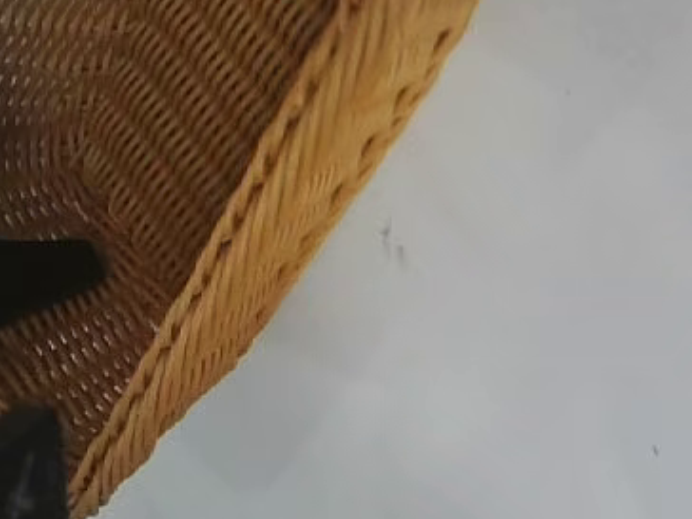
Seen from the camera, which is farther off, the spot at pixel 248,510 or the spot at pixel 424,360? Answer in a sentence.

That's the spot at pixel 248,510.

Tell me which of the spot at pixel 519,480 and the spot at pixel 223,170 sits nearer to the lens. Tell me briefly.

The spot at pixel 519,480, by the look of it.

what depth is the spot at pixel 69,103 at
[millimetres] Answer in a sentence.

I'd estimate 391 millimeters.

What's the range from the camera to the spot at pixel 377,470, in millimetres? Answer in a sentence.

The camera is 360 millimeters from the spot at pixel 377,470.

